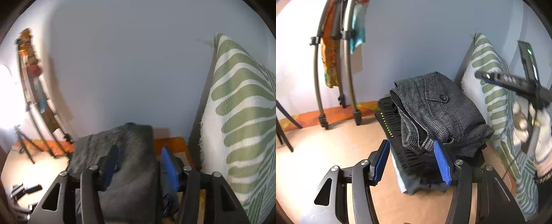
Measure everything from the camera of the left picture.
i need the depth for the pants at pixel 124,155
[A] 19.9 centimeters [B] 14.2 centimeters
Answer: A
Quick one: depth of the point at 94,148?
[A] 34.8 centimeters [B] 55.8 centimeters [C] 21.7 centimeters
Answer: C
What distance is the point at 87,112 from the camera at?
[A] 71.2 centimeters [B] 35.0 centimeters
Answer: B
